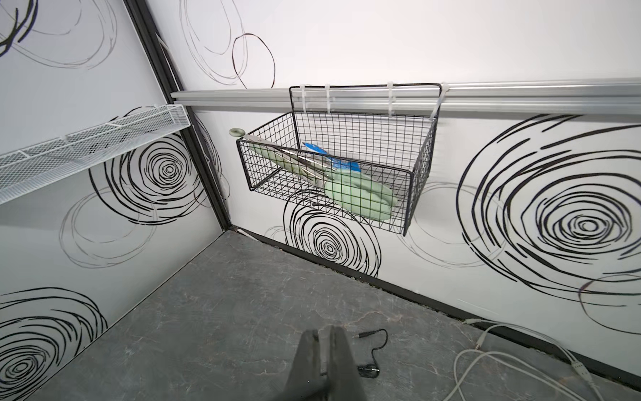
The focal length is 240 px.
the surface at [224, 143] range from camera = 72.5 centimeters.
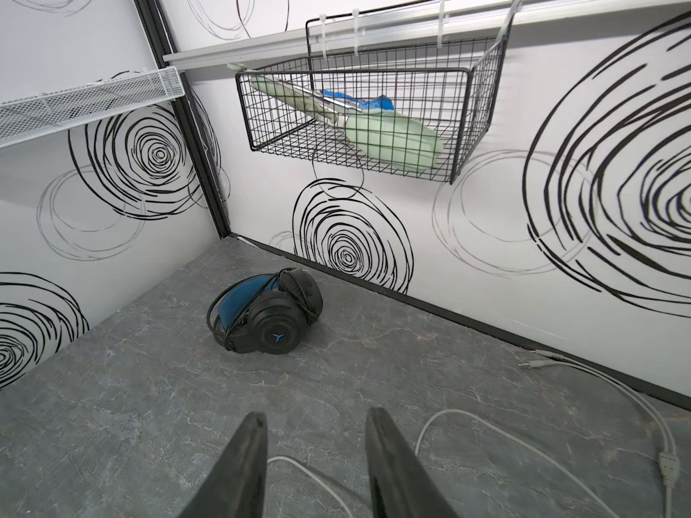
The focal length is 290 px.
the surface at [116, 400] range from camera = 44.2 centimeters.
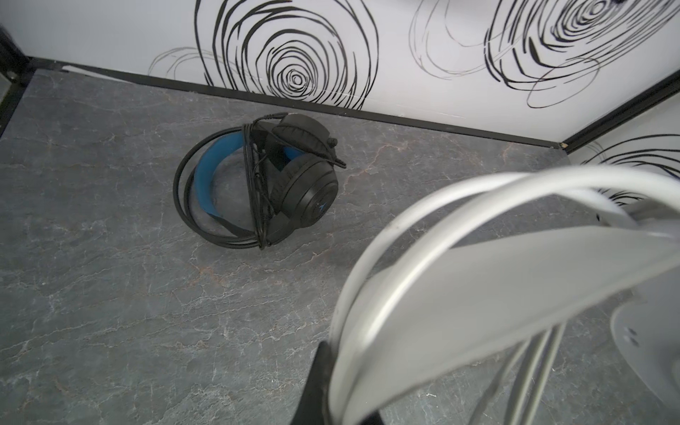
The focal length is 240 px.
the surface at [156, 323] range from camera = 28.3 centimeters.
